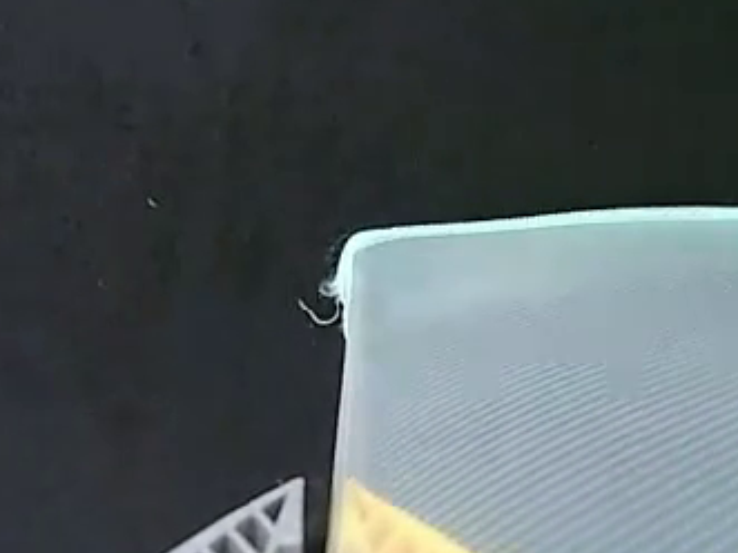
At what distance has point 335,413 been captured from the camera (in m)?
0.285

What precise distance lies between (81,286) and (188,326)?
3.3 cm

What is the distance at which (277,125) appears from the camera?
297mm

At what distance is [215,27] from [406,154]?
6.7 centimetres

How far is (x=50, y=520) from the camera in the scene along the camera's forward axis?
28.1 cm

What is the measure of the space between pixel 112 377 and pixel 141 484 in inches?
1.24

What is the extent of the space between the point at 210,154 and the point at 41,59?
0.057 meters

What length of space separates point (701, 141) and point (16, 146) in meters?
0.197

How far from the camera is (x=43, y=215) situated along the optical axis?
29.4 centimetres

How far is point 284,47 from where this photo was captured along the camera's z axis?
30.0 cm

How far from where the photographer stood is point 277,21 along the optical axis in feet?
0.987

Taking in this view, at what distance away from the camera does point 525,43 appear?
0.300 meters

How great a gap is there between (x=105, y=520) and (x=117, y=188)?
95 millimetres

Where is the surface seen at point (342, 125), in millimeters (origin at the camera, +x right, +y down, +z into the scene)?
(-8, -43, 296)

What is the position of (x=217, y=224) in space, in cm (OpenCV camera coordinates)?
(-4.4, -1.5, 29.3)

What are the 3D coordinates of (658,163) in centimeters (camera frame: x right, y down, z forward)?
(8.3, -3.2, 29.5)

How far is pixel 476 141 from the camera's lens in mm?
295

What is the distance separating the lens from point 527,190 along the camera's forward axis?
0.963 ft
